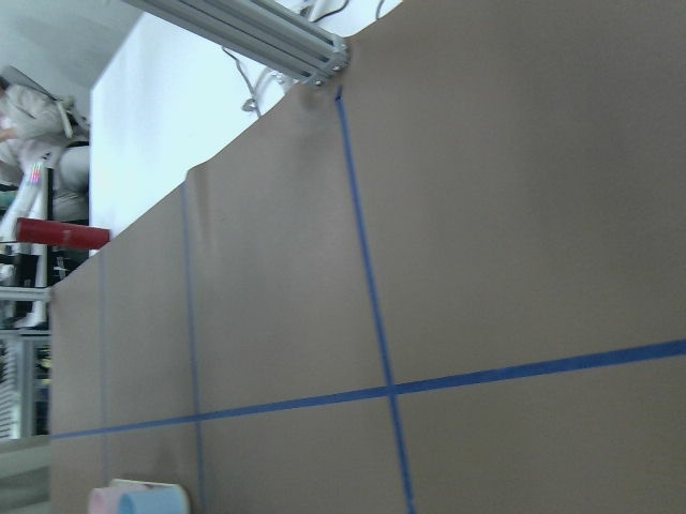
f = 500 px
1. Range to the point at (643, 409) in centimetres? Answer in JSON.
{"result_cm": 34}
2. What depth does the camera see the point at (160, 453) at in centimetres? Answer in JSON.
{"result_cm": 84}
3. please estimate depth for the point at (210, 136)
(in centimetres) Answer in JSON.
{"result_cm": 103}
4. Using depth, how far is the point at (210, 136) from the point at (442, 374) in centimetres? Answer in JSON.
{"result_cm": 77}
